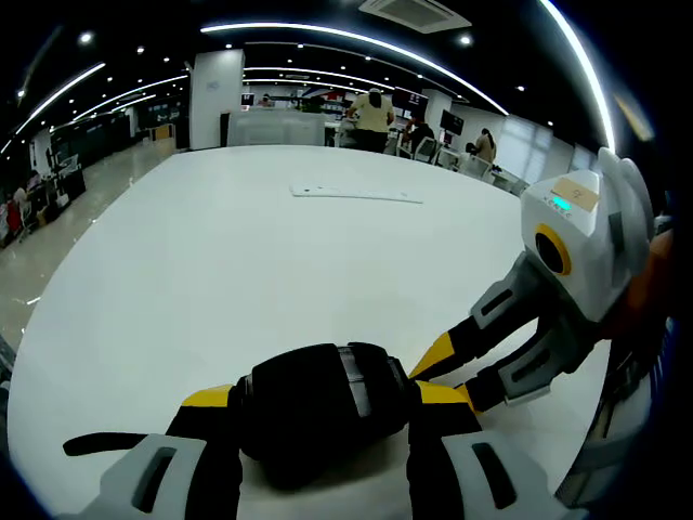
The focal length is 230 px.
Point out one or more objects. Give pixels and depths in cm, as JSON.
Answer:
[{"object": "case", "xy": [319, 416], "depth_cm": 6.9}]

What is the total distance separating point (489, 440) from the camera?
47mm

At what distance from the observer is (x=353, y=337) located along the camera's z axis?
19.2 centimetres

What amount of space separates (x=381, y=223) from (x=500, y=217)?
21.44 inches

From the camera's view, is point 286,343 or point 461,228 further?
point 461,228

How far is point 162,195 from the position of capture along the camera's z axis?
1.201 ft

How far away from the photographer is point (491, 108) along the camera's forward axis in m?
3.76

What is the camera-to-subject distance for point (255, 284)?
22.3cm

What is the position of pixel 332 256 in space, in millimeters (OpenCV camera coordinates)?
(0, -23, 277)

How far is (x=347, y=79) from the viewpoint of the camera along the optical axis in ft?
15.40

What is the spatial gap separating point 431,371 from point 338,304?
0.11 meters

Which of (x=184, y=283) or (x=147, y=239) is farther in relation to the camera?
(x=147, y=239)

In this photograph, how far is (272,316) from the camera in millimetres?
197

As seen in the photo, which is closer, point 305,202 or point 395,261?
point 395,261

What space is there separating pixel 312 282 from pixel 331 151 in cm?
75.7

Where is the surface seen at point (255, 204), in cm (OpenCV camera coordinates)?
(-13.2, -12.1, 36.0)

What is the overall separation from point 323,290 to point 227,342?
0.347 ft

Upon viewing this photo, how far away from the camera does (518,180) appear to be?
339.0 cm
